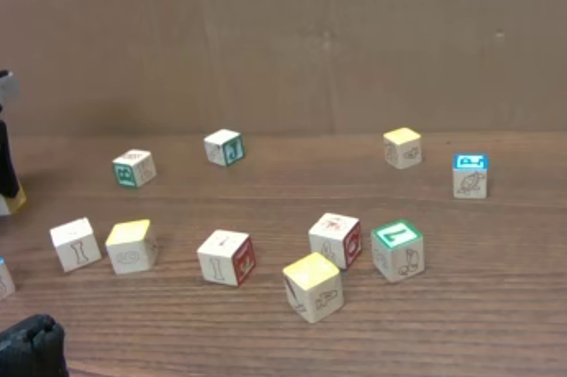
Roughly how far is the blue-faced cube @ (469, 163) from the wooden cube @ (312, 274) in the actual scene? Roughly is fine. Reply in plain English. Answer: Around 0.19 meters, point to point.
gripper aperture needed for the pale cube @ (397, 236)? Roughly is fine. Reply in plain English. Answer: 0.04 meters, roughly.
I'd like to know the width of the wooden cube @ (312, 274). Roughly is fine. Reply in plain English. Answer: Close to 0.04 meters.
Can you tell me which is farther away, the wooden cube @ (312, 274) or the blue-faced cube @ (469, 163)? Reply in plain English. Answer: The blue-faced cube, by depth.
